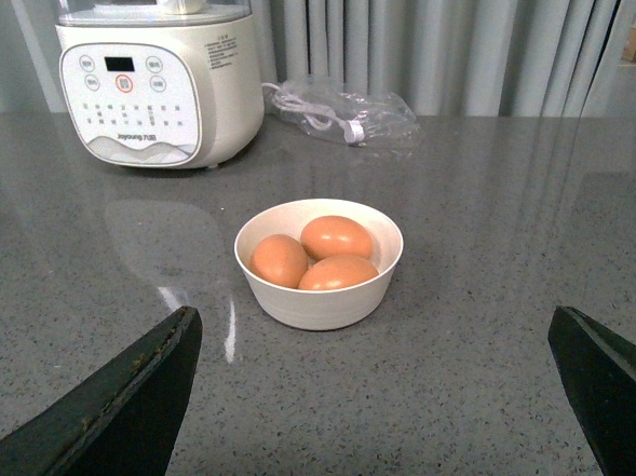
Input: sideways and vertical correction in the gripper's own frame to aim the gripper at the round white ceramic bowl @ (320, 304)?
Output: left by 16 mm; down by 111 mm
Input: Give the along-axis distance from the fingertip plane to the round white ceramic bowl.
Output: 133 mm
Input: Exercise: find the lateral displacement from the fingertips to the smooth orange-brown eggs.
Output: left by 6 mm
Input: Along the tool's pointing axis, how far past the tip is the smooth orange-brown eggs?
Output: 199 mm
